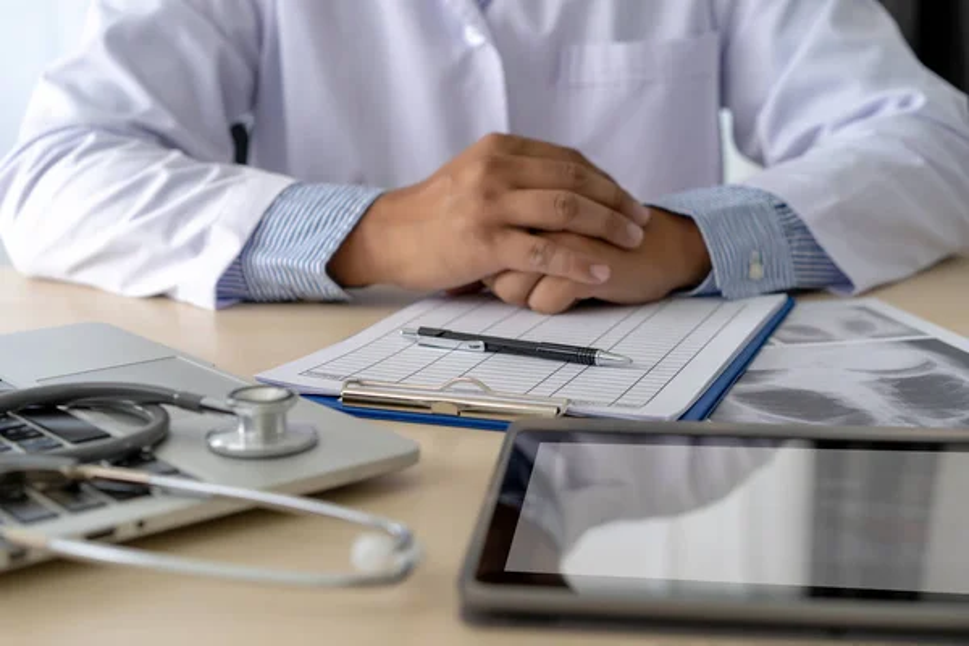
I need the length of the clipboard clip at [449, 399]. Measure in inches. Round it. Answer: 4
Judging from the image, how far is the pen clip at [443, 343] from the blue clipboard at [693, 412] in inches? Round it. Answer: 7
Report the point-to-point distance between the black pen at [514, 348] and the stethoscope chest piece at [262, 425]. Measure in inches. Round it. Answer: 9
Going by actual dimensions, which is the bigger object here, the stethoscope chest piece or the blue clipboard? Answer: blue clipboard
Which of these two is the bigger thing: the black pen, the pen clip at [443, 343]? Answer: black pen
How far back from the lens is the clipboard clip at [449, 399] in inches? Round it. Answer: 31
I want to know how far the stethoscope chest piece is from the camera. Measure in inches. Round it. Answer: 27
